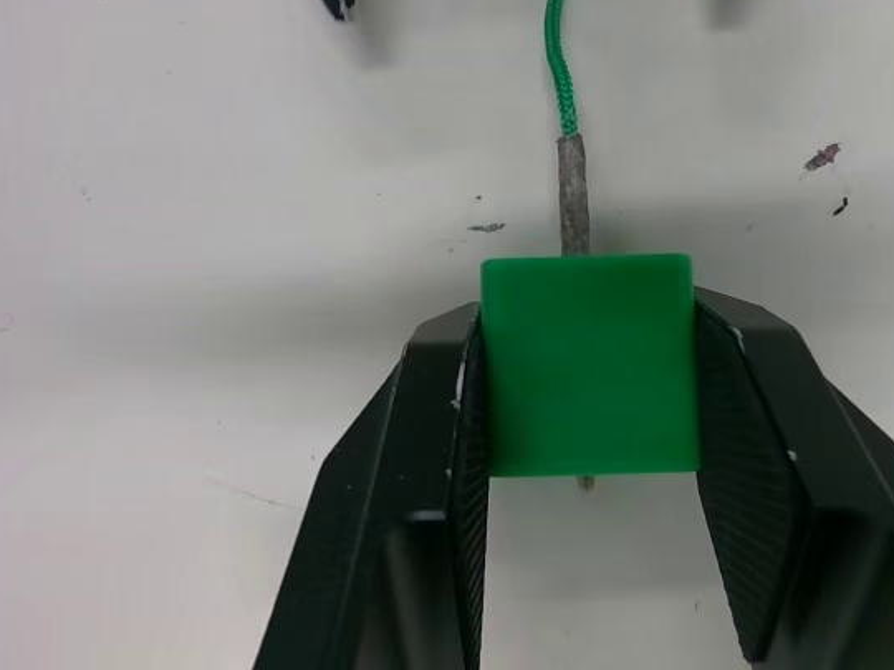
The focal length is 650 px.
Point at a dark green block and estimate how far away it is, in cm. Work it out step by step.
Location: (591, 387)
Edges: (585, 256), (593, 473)
Apparent span = √((593 − 585)² + (473 − 256)²) = 217 px
Actual span ≈ 2.8 cm
Depth = focal length × actual span / apparent span = 650 × 2.8 / 217 = 8.4 cm
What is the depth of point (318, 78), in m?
0.115
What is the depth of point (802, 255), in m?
0.114
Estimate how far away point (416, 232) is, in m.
0.112
